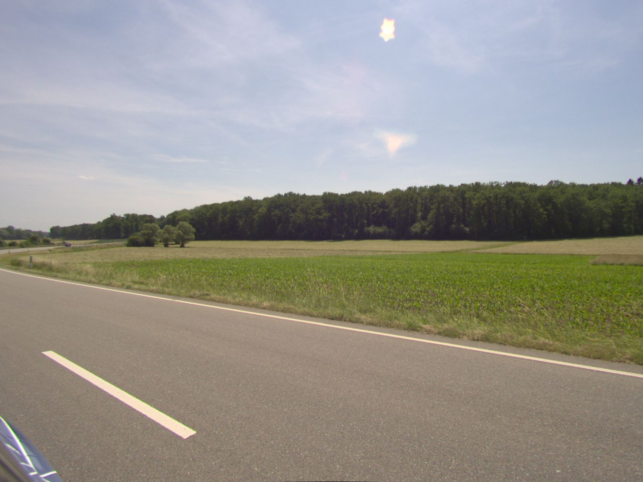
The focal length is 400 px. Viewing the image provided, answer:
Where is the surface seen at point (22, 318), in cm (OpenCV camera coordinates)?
(-646, 163, 888)

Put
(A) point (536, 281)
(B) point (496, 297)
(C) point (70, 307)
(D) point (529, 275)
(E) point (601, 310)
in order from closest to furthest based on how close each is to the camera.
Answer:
(C) point (70, 307), (E) point (601, 310), (B) point (496, 297), (A) point (536, 281), (D) point (529, 275)

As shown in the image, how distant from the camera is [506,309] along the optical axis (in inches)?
586

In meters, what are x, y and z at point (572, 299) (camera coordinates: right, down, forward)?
(10.41, 2.37, 16.28)

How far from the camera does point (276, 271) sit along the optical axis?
3672 centimetres

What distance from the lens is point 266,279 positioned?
28.8 m

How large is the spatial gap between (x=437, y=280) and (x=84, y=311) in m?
19.4

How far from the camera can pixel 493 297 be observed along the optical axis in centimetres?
1790

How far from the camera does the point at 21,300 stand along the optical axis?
12253 mm

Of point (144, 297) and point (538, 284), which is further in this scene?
point (538, 284)

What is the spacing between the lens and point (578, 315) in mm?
14205

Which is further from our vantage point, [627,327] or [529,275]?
[529,275]

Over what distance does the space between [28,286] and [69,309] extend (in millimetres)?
9530

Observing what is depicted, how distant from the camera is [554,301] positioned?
17992 millimetres

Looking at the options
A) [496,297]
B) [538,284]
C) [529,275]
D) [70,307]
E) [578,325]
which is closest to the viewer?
[70,307]

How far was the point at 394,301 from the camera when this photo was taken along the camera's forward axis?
56.5 feet

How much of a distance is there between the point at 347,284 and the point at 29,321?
19.2 m

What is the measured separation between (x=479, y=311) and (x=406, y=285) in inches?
368

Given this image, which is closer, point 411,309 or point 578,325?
point 578,325

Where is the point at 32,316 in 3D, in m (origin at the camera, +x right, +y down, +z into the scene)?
(-6.35, 1.63, 9.03)

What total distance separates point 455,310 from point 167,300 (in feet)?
35.6

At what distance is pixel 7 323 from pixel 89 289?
7231mm

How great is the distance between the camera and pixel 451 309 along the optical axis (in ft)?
50.9
